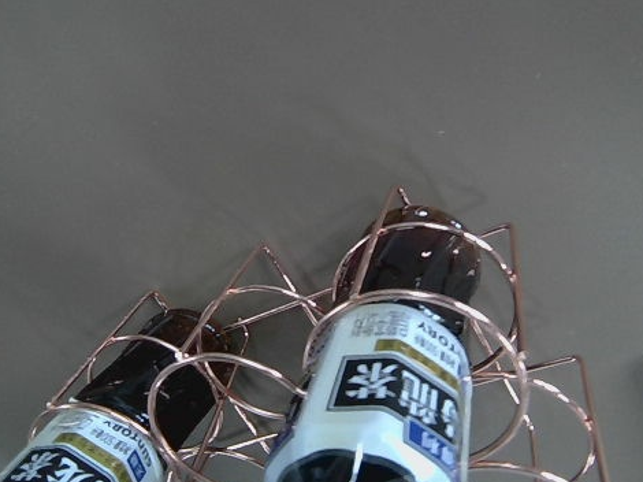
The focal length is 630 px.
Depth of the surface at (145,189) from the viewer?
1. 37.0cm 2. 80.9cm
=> 1. 37.0cm
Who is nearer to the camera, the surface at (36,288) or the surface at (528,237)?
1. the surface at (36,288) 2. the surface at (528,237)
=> 2. the surface at (528,237)
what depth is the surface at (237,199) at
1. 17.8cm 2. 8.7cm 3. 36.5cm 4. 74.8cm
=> 3. 36.5cm
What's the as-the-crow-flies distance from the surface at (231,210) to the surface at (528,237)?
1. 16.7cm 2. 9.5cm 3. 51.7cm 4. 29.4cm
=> 1. 16.7cm
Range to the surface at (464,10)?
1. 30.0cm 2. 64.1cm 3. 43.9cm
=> 1. 30.0cm
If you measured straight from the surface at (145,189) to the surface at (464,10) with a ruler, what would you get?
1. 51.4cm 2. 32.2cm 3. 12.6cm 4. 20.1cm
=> 4. 20.1cm
